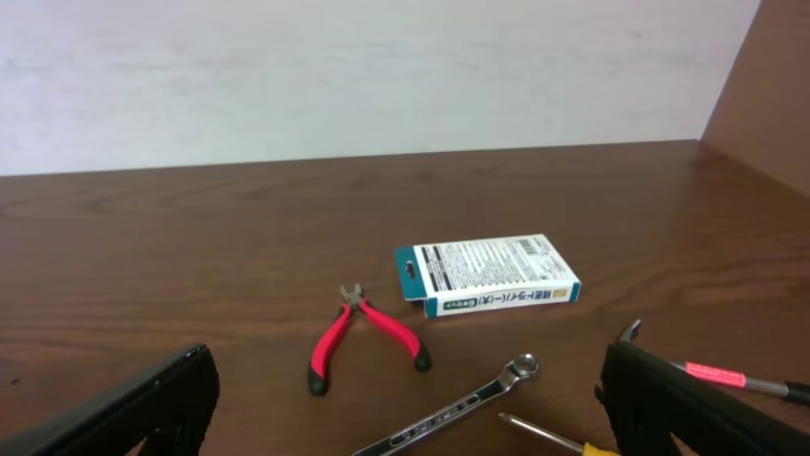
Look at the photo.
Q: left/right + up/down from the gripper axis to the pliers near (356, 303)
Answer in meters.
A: Left 0.039m; down 0.129m
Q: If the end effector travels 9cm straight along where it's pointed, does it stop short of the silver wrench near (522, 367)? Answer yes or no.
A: Yes
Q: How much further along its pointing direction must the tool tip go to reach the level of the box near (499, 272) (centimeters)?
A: Approximately 23.1cm
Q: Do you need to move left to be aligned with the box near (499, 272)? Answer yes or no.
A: No
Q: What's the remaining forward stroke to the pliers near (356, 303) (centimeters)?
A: Approximately 21.2cm
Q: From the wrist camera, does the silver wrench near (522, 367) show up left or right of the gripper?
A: Right
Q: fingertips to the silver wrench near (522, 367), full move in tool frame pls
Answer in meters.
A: Right 0.084m; down 0.139m; forward 0.150m
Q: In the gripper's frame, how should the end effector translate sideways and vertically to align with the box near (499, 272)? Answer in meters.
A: Right 0.082m; down 0.110m
